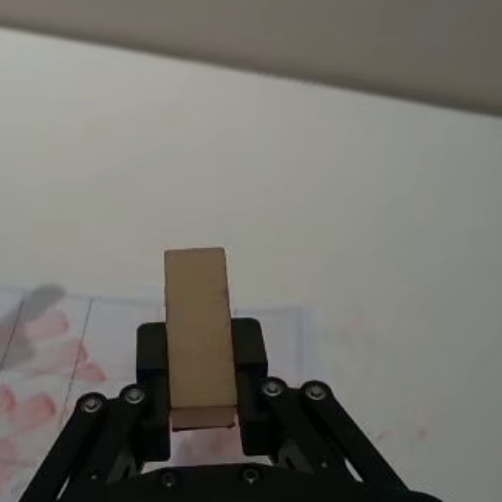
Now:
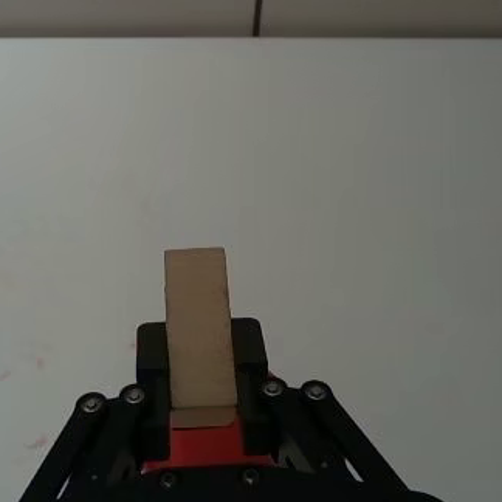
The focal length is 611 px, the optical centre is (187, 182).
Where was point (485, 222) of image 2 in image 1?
out of view
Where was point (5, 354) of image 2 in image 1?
hidden
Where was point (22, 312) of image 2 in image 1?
[356, 386]
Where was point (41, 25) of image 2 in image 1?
[363, 85]
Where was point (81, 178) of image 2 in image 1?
[421, 258]
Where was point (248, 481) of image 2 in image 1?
on the gripper
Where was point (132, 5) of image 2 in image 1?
[468, 84]
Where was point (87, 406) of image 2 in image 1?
on the gripper
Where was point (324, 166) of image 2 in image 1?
out of view
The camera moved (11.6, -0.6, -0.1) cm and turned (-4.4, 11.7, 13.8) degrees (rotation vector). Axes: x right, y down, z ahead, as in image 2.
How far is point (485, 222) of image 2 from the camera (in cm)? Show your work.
In image 1: out of view, so can't triangulate
Depth by eye ≈ 32.9 cm
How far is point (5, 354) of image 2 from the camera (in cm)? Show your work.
In image 1: hidden, so can't triangulate
Depth by eye ≈ 28.2 cm
